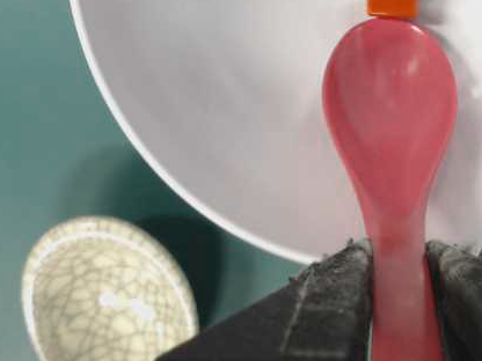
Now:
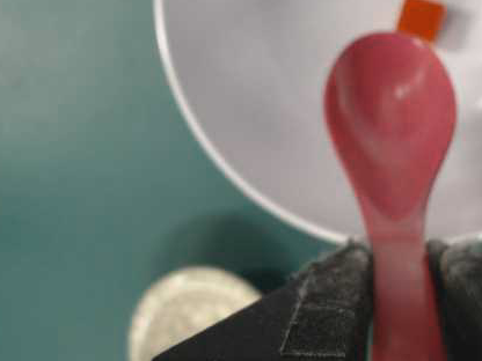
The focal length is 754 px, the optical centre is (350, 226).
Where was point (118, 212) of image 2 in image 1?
[19, 127]
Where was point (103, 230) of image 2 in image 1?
[0, 144]
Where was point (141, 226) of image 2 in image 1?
[45, 146]
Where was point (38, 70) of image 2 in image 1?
out of view
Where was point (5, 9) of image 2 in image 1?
out of view
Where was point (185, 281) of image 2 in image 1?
[88, 230]
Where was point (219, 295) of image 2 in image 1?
[126, 248]
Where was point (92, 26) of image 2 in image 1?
out of view
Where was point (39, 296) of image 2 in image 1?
out of view
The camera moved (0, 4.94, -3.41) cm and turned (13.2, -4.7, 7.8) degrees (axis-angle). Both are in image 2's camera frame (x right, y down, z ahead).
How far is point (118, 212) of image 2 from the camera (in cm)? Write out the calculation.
Match in image 1: (19, 127)
Lens distortion: small
Corrected for the turn = (19, 127) rotated by (-13.2, 4.7, -7.8) degrees = (91, 342)
Shift in y = 342 - 212 = 130 px
Pixels from centre = 342 - 226 = 116 px
Depth = (focal length · move down - pixels from centre · move ahead) / shift = (754 · 4.94 - 116 · (-3.41)) / 130 = (3724.76 - (-395.56)) / 130 = 4120.32 / 130 = 31.7 cm
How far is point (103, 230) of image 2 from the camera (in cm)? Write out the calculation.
Match in image 1: (0, 144)
Lens distortion: small
Corrected for the turn = (0, 144) rotated by (-13.2, 4.7, -7.8) degrees = (74, 361)
Shift in y = 361 - 230 = 131 px
Pixels from centre = 361 - 226 = 135 px
Depth = (focal length · move down - pixels from centre · move ahead) / shift = (754 · 4.94 - 135 · (-3.41)) / 131 = (3724.76 - (-460.35)) / 131 = 4185.11 / 131 = 31.9 cm
